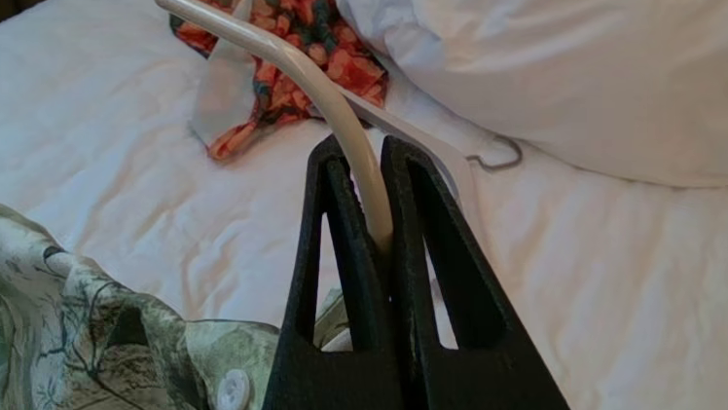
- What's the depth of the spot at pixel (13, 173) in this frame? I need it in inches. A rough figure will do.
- About 29 in.
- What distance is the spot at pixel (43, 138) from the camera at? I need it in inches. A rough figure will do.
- The spot at pixel (43, 138) sits about 30 in away.
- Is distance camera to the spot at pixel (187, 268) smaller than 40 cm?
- No
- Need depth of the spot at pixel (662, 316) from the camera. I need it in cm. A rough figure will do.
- That's 74 cm.
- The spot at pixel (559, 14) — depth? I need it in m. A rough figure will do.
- It's 0.77 m away.
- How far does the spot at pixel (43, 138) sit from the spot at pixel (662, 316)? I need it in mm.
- The distance is about 779 mm.
